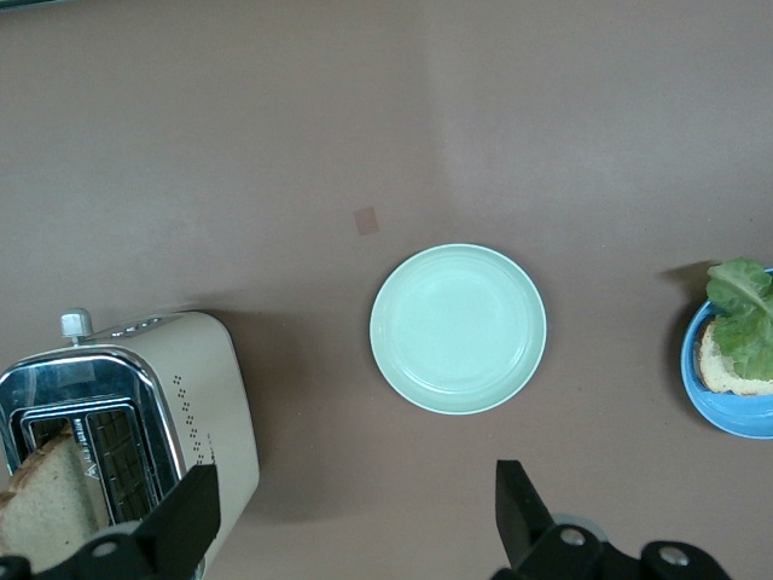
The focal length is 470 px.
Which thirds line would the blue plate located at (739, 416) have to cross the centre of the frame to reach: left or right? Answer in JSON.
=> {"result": "left"}
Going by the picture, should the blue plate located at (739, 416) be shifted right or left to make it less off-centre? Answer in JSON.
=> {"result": "left"}
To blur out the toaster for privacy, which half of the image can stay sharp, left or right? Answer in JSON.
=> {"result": "right"}
